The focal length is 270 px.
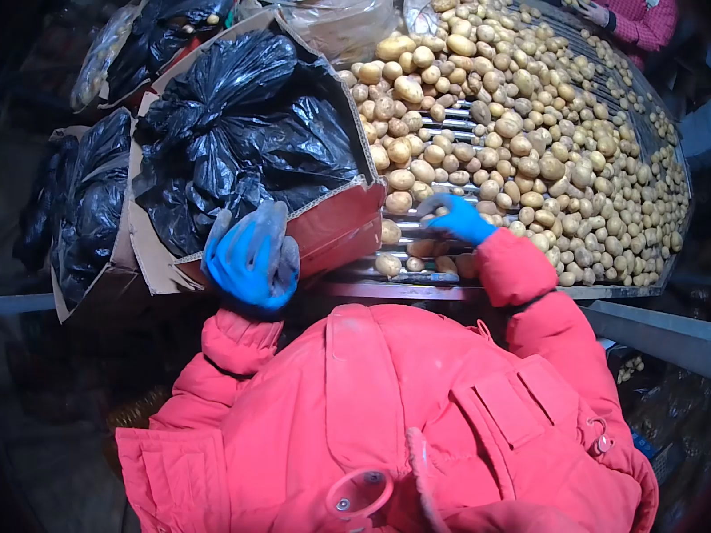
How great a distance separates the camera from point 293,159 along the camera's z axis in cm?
29.4

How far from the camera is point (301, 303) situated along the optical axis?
24.90 inches

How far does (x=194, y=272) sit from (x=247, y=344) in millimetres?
113

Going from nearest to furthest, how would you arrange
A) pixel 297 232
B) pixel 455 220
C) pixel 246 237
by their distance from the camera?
pixel 246 237 < pixel 297 232 < pixel 455 220

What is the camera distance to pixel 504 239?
35.7 centimetres

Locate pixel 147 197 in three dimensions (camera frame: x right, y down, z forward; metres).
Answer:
(-0.311, -0.101, 0.312)

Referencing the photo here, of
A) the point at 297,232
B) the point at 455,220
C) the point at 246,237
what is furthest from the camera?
the point at 455,220

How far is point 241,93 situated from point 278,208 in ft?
0.617

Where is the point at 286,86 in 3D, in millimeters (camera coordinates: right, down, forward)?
(-82, -214, 268)

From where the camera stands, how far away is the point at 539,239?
1.480 ft

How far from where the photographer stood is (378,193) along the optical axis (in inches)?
11.17

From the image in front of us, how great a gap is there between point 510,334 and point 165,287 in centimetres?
48.0

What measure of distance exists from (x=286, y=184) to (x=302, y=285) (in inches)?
8.50

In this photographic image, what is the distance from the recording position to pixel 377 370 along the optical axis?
194 millimetres

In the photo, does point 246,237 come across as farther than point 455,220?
No

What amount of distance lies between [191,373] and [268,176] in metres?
0.264

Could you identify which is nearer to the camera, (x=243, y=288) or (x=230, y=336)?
(x=243, y=288)

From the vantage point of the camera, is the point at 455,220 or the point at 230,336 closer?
the point at 230,336

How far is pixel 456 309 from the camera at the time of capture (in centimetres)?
123.2

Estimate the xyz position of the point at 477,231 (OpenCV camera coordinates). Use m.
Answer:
(0.190, -0.055, 0.396)

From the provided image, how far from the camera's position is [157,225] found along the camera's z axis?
323 mm

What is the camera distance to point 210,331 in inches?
11.38

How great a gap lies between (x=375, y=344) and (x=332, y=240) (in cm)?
13.9
